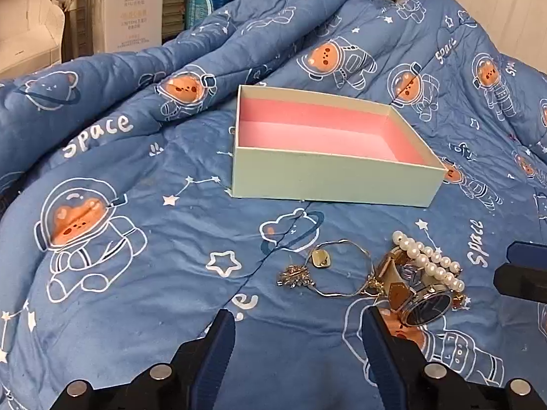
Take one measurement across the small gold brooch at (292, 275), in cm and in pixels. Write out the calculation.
Physical size ≈ 2.1 cm
Endpoints: (279, 275), (310, 276)
Apparent size = √((310 − 279)² + (276 − 275)²) = 31 px
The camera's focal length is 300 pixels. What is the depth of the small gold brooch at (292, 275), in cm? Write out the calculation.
Depth = focal length × physical size ÷ apparent size = 300 × 2.1 ÷ 31 = 20.3 cm
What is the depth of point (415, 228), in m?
0.268
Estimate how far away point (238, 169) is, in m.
0.231
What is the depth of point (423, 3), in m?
0.378
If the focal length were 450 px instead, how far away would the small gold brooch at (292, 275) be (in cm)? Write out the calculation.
Depth = focal length × physical size ÷ apparent size = 450 × 2.1 ÷ 31 = 30.5 cm
